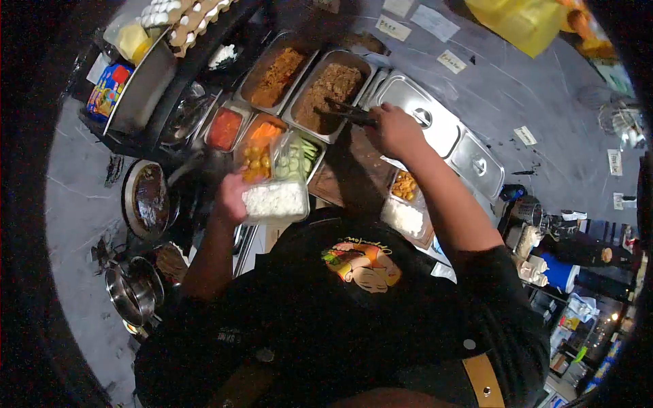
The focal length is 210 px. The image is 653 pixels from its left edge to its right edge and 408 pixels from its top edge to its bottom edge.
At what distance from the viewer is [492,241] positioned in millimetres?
302

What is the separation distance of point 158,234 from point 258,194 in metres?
0.452

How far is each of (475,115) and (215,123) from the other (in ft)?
2.783

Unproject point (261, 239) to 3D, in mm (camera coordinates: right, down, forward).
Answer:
(-506, 252, 1371)

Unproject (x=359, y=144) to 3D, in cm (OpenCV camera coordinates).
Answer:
(8.5, -20.0, 68.8)

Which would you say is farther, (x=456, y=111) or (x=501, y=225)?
(x=501, y=225)

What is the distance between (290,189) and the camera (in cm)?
49.9

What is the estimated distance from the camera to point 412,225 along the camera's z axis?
0.676 meters

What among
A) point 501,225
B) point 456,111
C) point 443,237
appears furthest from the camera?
point 501,225

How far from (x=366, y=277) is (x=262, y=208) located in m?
0.334

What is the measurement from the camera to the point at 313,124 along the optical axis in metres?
0.626

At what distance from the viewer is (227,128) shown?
22.66 inches

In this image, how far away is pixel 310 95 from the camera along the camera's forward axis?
0.600 m

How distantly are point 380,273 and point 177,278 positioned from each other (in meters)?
0.734

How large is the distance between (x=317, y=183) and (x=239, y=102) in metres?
0.402

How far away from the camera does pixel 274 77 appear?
0.609m

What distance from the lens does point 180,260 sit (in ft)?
1.855

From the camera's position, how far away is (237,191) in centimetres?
48.0

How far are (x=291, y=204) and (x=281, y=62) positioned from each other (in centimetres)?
52.3

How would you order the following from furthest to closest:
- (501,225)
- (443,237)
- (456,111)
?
(501,225), (456,111), (443,237)

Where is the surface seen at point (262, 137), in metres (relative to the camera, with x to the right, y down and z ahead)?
(-0.267, -0.242, 0.714)

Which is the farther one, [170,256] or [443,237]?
[170,256]

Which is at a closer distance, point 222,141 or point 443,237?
point 443,237
